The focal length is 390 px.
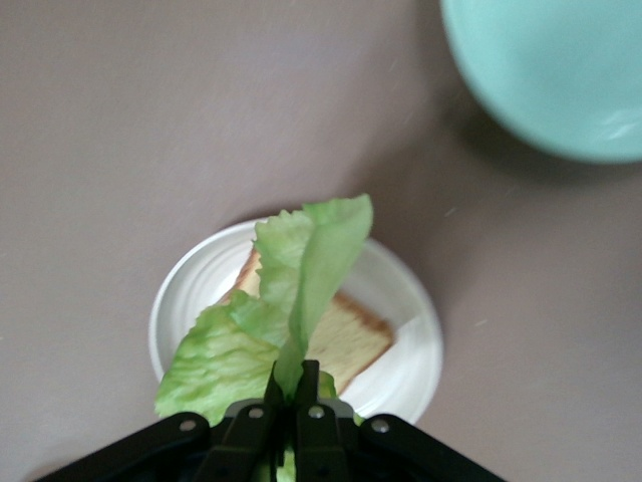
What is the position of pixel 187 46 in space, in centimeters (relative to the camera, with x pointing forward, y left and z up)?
(23.4, 8.3, 11.9)

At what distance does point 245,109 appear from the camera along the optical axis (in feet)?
0.798

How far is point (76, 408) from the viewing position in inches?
13.31

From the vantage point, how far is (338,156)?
247 millimetres

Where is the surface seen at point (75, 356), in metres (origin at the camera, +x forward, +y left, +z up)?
(0.320, 0.206, -0.095)

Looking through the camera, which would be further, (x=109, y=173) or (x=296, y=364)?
(x=109, y=173)

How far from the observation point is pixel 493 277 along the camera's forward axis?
265 millimetres

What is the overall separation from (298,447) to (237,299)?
0.060 meters

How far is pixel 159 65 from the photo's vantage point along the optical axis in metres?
0.239

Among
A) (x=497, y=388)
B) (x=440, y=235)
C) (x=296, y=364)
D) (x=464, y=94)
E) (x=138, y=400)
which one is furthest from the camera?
(x=138, y=400)

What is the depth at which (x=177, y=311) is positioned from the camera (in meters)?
0.271

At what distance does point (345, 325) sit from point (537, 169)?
0.157 m

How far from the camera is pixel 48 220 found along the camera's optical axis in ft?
0.921

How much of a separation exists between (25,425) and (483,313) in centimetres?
40.8

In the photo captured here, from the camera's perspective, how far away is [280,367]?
13.6cm

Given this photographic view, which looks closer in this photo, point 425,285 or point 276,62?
point 276,62

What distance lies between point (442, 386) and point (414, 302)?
89 millimetres

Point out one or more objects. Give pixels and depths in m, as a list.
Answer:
- leaf (302,281): 0.133 m
- plate (405,345): 0.273 m
